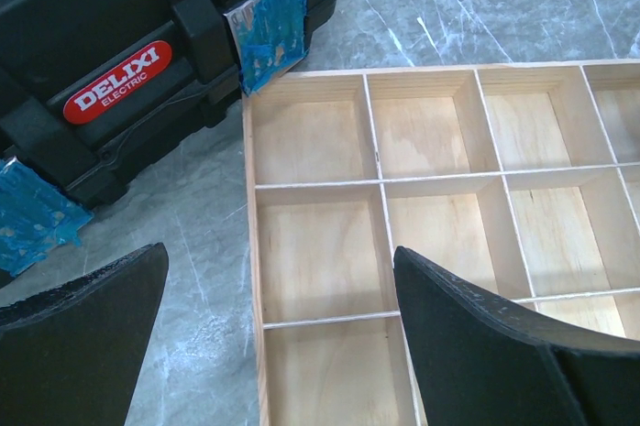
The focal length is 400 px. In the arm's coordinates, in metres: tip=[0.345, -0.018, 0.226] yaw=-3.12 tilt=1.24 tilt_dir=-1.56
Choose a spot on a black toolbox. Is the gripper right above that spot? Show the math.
Black toolbox: at (16, 48)
Going straight down, the gripper lands at: (277, 311)
Error right in the picture ≈ -0.133 m
Error up in the picture ≈ 0.104 m
Picture right, in the arm's axes = (cos(yaw), sin(yaw)) = (cos(-3.12), sin(-3.12)) = (-1.000, -0.022)
Picture up, in the arm's axes = (-sin(yaw), cos(yaw)) = (0.022, -1.000)
Move = error right × picture right + error up × picture up = -0.133 × (-1.000, -0.022) + 0.104 × (0.022, -1.000) = (0.135, -0.101) m
Goal = tip + move = (0.345, -0.018) + (0.135, -0.101) = (0.480, -0.119) m
Distance to move = √(0.135² + (-0.101)²) = 0.169 m
Lined up (within 0.02 m)? 0.169 ≥ 0.02, so no
